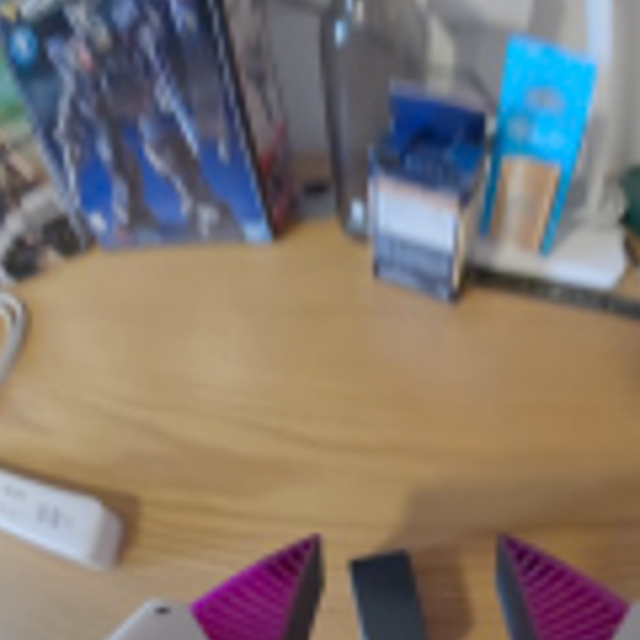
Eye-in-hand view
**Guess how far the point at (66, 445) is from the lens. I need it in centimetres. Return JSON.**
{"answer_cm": 31.1}

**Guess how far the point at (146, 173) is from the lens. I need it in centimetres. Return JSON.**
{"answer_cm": 34.7}

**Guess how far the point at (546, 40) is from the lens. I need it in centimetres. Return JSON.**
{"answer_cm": 34.7}

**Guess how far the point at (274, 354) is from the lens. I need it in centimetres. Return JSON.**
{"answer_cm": 33.3}

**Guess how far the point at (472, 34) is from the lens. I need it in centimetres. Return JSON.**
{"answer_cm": 33.5}

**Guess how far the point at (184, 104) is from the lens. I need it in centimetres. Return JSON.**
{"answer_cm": 29.0}

